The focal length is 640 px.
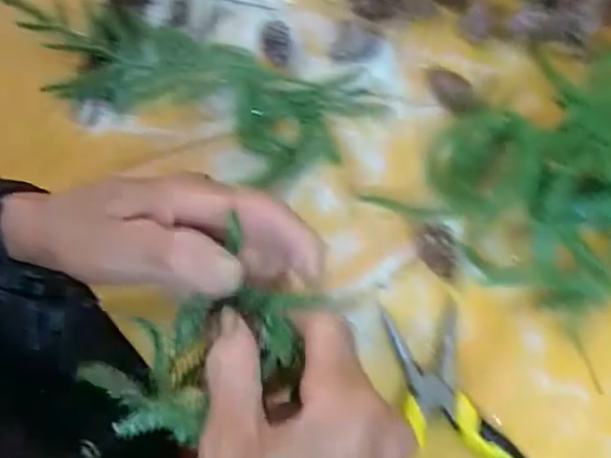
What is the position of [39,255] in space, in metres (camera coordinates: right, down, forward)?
(-0.125, 0.013, 0.299)

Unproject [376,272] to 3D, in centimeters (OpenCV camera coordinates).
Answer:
(4.4, 2.7, 39.3)

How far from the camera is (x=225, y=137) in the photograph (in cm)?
44.1

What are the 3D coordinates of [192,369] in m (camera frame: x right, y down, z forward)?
(-0.054, 0.067, 0.304)

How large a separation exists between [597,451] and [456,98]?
0.768 feet

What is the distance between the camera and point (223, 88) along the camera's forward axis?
0.455m

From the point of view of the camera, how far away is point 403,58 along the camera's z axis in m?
0.469

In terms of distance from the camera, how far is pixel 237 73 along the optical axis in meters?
0.456

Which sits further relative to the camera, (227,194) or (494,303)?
(494,303)

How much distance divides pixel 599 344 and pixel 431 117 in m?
0.178

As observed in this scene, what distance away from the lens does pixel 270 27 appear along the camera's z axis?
477mm

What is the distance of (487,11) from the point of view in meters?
0.472

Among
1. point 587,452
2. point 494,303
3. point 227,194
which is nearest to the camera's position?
point 227,194

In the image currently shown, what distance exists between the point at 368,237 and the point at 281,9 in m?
0.205

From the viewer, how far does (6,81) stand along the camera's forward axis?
481 millimetres

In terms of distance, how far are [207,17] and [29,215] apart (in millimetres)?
259

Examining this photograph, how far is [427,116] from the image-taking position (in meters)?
0.435

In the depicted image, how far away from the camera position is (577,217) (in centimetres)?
37.5

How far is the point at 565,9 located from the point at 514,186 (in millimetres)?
141

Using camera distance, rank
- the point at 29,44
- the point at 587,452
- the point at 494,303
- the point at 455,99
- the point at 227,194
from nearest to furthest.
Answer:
the point at 227,194
the point at 587,452
the point at 494,303
the point at 455,99
the point at 29,44

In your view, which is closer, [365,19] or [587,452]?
[587,452]

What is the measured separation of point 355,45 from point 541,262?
0.214 metres

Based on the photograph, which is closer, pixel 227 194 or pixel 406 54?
pixel 227 194
